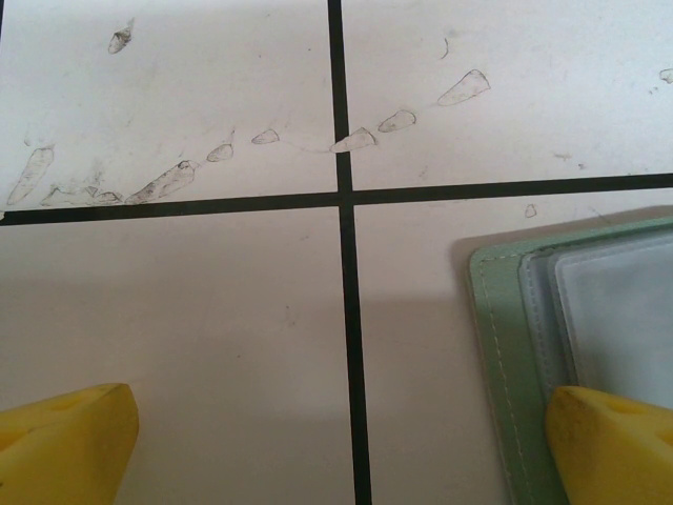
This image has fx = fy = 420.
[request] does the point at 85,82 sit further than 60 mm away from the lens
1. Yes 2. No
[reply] 1
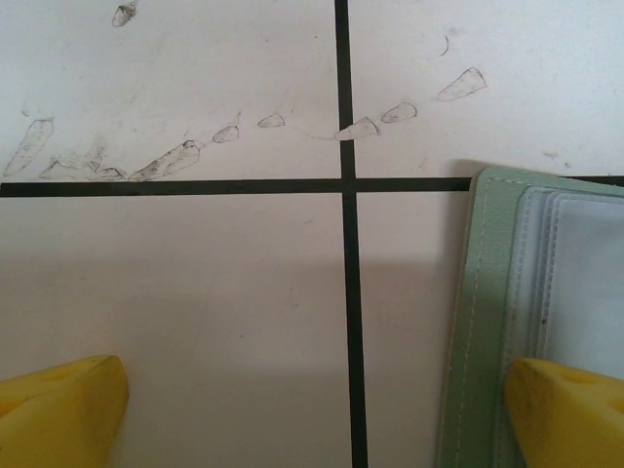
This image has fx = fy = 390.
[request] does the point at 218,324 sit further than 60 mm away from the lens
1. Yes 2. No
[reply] 1
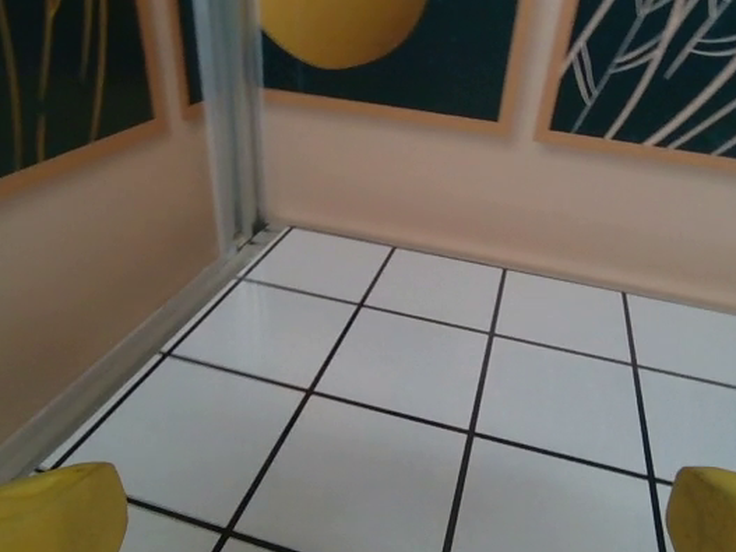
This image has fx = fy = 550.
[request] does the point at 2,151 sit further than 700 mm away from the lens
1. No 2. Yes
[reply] 1
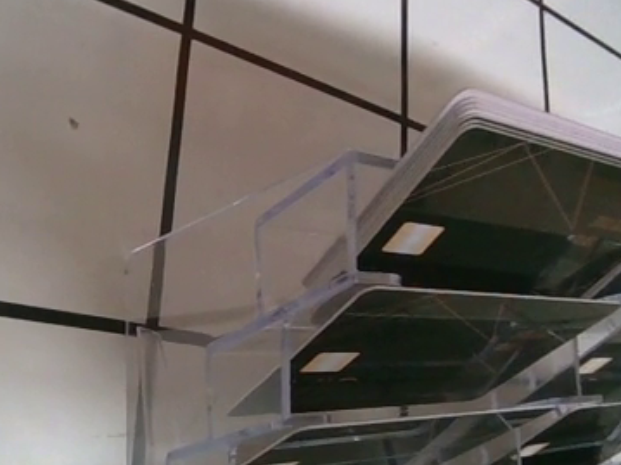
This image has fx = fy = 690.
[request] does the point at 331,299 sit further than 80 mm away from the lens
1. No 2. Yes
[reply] 2
